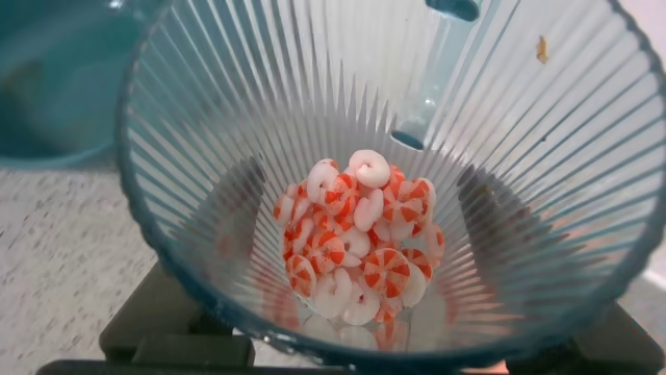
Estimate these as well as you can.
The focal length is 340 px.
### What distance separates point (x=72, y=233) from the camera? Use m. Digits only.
0.247

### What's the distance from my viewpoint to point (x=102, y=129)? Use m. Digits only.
0.274

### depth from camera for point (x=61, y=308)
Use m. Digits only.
0.230

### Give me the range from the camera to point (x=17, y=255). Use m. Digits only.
0.235

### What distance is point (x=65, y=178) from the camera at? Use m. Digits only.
0.260

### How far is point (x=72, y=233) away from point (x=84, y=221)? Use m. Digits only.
0.012

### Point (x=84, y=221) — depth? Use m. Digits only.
0.252

